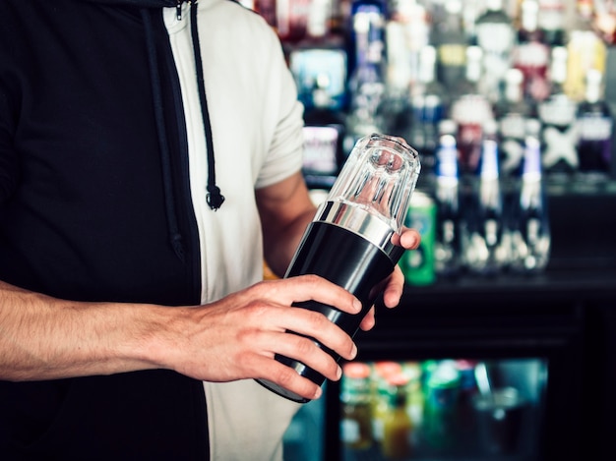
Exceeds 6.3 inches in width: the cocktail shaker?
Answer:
no
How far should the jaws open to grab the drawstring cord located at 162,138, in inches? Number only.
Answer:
0.3
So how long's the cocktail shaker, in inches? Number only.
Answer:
9.6
